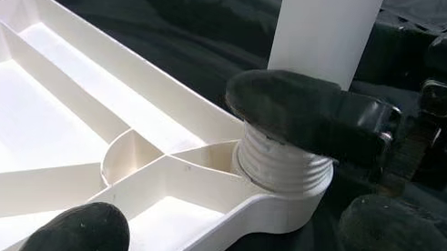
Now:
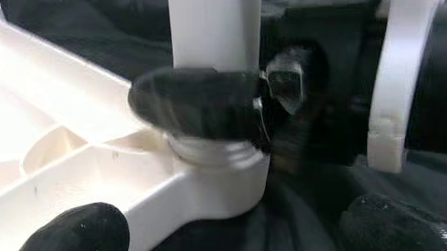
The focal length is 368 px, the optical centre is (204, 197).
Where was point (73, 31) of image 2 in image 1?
[114, 12]
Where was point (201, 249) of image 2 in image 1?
out of view
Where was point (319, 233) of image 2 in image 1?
out of view
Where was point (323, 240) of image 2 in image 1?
out of view
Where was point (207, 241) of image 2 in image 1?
out of view
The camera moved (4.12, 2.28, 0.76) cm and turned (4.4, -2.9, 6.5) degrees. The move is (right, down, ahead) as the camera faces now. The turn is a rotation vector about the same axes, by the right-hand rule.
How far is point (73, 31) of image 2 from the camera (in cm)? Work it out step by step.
In image 1: (114, 12)
Lens distortion: small
Corrected for the turn = (114, 12) rotated by (-4.4, 2.9, -6.5) degrees = (118, 58)
Shift in x = 118 - 73 = 45 px
Pixels from centre = 118 - 204 = -86 px
Depth = (focal length * move right - pixels from centre * move ahead) / shift = (368 * 4.12 - (-86) * 0.76) / 45 = (1516.16 - (-65.36)) / 45 = 1581.52 / 45 = 35.1 cm
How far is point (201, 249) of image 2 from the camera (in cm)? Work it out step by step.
In image 1: out of view, so can't triangulate
Depth: about 17.4 cm
